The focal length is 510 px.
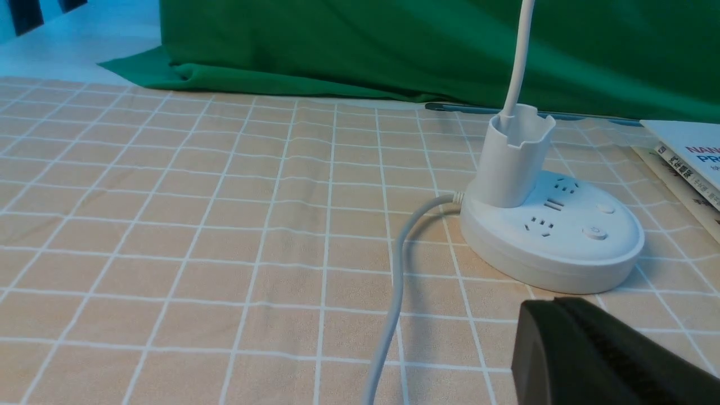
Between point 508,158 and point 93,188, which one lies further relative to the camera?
point 93,188

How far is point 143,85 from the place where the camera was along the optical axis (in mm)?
605

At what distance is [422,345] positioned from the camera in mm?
308

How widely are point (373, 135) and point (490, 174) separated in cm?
19.5

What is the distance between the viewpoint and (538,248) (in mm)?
352

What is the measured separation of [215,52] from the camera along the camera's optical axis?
601 mm

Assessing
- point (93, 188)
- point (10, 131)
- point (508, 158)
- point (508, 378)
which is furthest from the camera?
point (10, 131)

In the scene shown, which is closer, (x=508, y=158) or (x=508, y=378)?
(x=508, y=378)

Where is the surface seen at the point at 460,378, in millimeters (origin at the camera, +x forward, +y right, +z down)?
(291, 56, 97)

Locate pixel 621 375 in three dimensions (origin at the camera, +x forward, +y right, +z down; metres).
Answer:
(0.088, 0.045, 0.029)

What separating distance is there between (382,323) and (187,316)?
0.396 feet

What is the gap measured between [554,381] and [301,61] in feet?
1.855

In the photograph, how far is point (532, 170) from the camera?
377mm

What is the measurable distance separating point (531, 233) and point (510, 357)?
9.5cm

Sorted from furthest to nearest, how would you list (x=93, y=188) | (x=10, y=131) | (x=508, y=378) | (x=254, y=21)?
(x=254, y=21) → (x=10, y=131) → (x=93, y=188) → (x=508, y=378)

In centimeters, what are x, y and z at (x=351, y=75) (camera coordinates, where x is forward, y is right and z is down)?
(61.3, -1.3, -16.1)

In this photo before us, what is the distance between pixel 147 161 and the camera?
0.463m

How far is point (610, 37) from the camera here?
0.580 metres

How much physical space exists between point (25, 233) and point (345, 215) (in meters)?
0.235

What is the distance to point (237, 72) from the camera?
602 millimetres

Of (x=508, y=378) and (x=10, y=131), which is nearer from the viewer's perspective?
(x=508, y=378)

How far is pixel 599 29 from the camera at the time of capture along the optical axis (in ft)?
1.888
